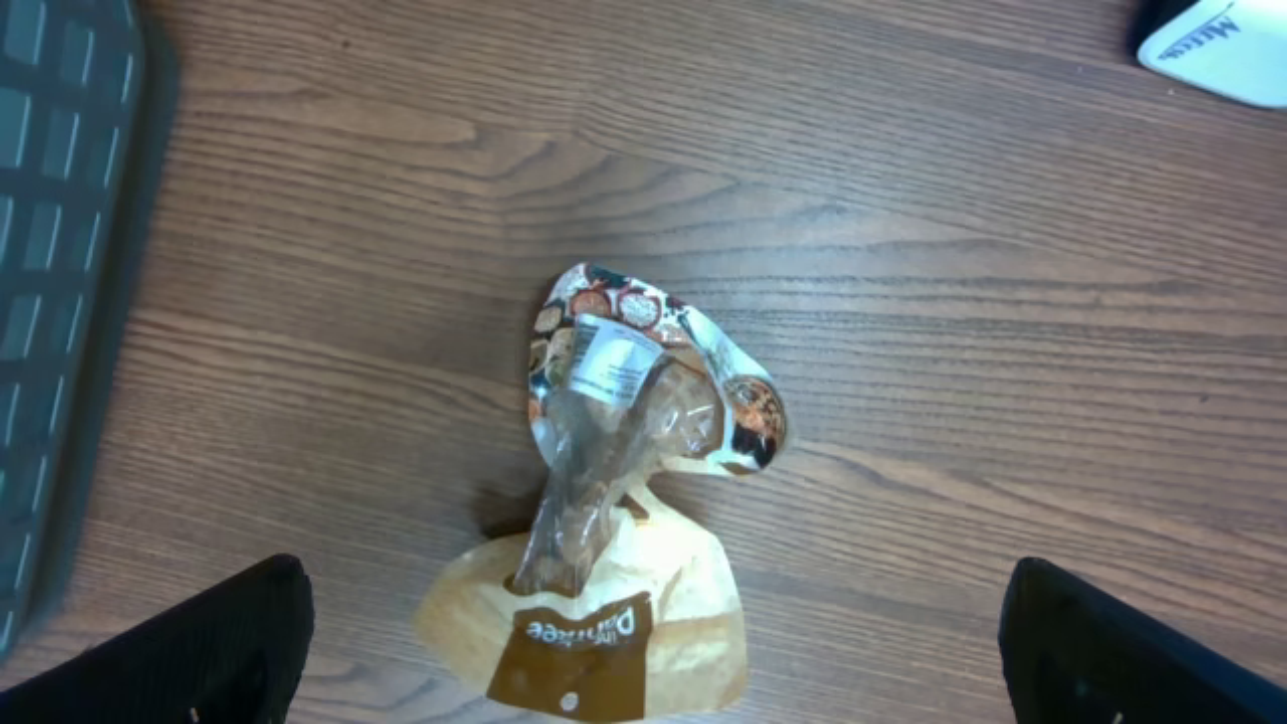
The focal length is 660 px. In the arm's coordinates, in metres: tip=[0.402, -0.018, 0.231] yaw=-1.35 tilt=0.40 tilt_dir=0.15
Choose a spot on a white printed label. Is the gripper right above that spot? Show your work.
White printed label: at (614, 358)
Going straight down, the gripper lands at: (630, 416)
Error right in the image ≈ -0.008 m
Error up in the image ≈ 0.025 m
Image right, in the arm's axes = (cos(yaw), sin(yaw)) = (cos(-1.35), sin(-1.35)) = (0.219, -0.976)
Image up, in the arm's axes = (-sin(yaw), cos(yaw)) = (0.976, 0.219)
Move = error right * image right + error up * image up = -0.008 * (0.219, -0.976) + 0.025 * (0.976, 0.219) = (0.023, 0.013) m
Target = tip + move = (0.402, -0.018) + (0.023, 0.013) = (0.425, -0.005) m
Distance to move = sqrt(0.023^2 + 0.013^2) = 0.026 m
Lined up (within 0.02 m)? 0.026 >= 0.02, so no
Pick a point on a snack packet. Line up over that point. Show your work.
Snack packet: at (578, 616)
Going straight down, the gripper lands at: (630, 416)
Error right in the image ≈ -0.022 m
Error up in the image ≈ -0.088 m
Image right, in the arm's axes = (cos(yaw), sin(yaw)) = (cos(-1.35), sin(-1.35)) = (0.219, -0.976)
Image up, in the arm's axes = (-sin(yaw), cos(yaw)) = (0.976, 0.219)
Move = error right * image right + error up * image up = -0.022 * (0.219, -0.976) + (-0.088) * (0.976, 0.219) = (-0.091, 0.002) m
Target = tip + move = (0.402, -0.018) + (-0.091, 0.002) = (0.311, -0.016) m
Distance to move = sqrt((-0.091)^2 + 0.002^2) = 0.091 m
Lined up to begin with (within 0.02 m)? 0.091 >= 0.02, so no
